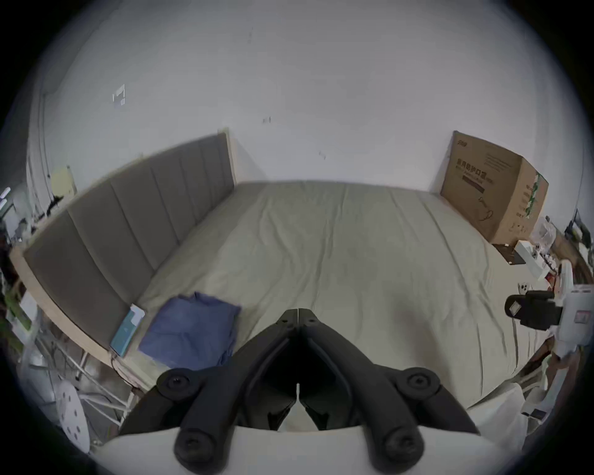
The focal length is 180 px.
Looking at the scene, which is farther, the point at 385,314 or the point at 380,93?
the point at 380,93

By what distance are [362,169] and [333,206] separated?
1.452 feet

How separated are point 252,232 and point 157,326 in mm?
453

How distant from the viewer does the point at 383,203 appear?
0.83m

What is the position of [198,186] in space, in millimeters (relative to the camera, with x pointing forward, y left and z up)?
(711, 457, 243)

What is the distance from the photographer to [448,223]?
0.68m

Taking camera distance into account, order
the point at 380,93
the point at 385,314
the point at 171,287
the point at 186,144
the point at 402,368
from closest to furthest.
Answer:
the point at 402,368, the point at 385,314, the point at 171,287, the point at 186,144, the point at 380,93

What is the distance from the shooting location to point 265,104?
83.5 centimetres

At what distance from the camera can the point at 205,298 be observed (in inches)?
15.65

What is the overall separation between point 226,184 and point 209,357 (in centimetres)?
94.2

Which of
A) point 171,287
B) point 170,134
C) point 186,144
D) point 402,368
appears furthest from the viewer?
point 170,134

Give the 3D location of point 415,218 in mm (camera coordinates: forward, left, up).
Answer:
(714, -563, 96)

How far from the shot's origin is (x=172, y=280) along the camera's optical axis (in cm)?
46.0

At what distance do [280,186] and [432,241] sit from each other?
0.86 metres

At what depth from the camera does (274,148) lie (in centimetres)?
100.5

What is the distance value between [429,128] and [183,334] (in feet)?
4.93

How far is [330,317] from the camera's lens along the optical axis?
1.213 feet

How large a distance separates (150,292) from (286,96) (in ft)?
3.72

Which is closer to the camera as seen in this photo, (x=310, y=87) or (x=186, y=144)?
(x=186, y=144)

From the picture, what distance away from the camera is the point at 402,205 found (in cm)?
82.1

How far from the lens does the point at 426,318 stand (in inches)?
13.16

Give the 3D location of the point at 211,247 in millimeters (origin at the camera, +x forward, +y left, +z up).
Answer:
(583, 307, -34)

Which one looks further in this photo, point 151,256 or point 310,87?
point 310,87
